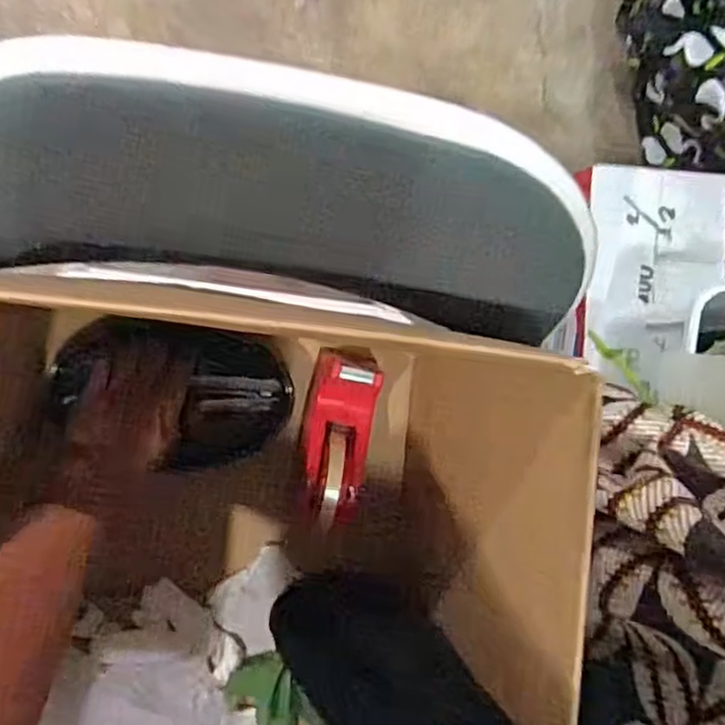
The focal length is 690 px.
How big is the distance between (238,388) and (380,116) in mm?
358

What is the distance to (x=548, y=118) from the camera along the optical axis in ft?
4.02

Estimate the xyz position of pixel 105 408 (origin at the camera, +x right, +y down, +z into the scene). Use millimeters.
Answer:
(-240, 42, 637)

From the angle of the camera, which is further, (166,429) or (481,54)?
(481,54)

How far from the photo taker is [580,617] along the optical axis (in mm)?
384

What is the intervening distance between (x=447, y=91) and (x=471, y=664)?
0.94 metres

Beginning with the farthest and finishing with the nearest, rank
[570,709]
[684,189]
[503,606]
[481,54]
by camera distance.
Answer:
[481,54] → [684,189] → [503,606] → [570,709]

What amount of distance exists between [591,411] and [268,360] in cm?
37.1

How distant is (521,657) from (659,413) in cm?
33.1

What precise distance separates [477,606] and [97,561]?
0.37 meters

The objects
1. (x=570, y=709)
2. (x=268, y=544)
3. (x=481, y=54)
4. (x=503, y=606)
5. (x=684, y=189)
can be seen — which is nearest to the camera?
(x=570, y=709)

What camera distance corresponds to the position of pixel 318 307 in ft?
1.69

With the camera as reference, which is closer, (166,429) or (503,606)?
(503,606)

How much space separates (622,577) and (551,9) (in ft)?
3.46

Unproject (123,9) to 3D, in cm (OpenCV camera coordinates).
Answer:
(-39.4, -58.2, 109.6)

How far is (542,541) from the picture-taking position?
424 mm

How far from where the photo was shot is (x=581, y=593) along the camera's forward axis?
383 mm

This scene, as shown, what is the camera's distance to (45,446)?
61.2cm

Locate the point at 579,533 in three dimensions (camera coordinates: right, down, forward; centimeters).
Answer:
(11.7, 9.2, 38.7)

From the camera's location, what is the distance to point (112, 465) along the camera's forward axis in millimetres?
652

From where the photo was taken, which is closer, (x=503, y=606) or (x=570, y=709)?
(x=570, y=709)

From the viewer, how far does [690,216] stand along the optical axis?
986 mm

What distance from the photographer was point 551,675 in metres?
0.41
